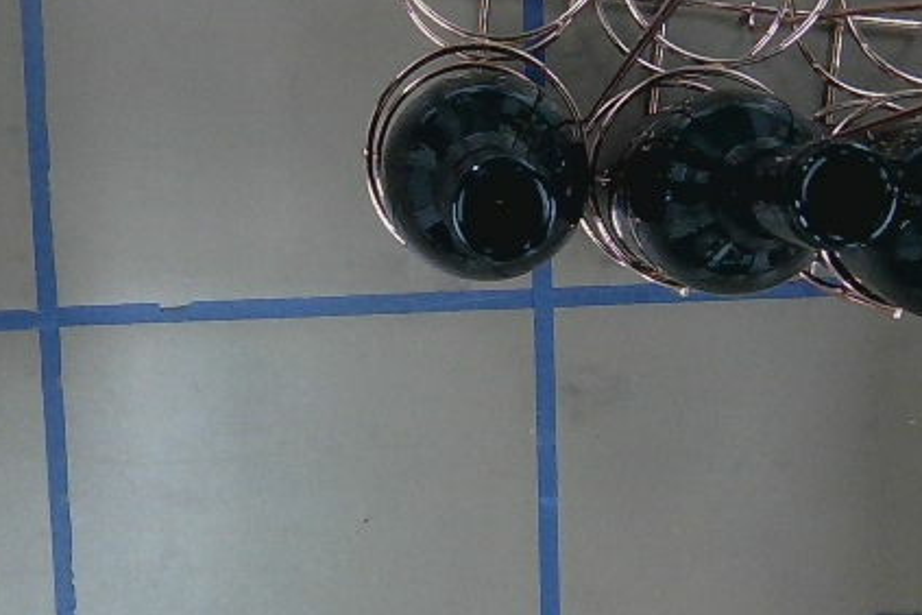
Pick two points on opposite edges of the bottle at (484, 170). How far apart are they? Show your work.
Physical span ≈ 6.8 cm
Opposite edges: (419, 252), (545, 94)
Span in the image = √((545 − 419)² + (252 − 94)²) = 202 px
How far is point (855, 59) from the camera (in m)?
0.498
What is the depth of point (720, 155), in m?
0.326
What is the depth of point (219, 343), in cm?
49.8
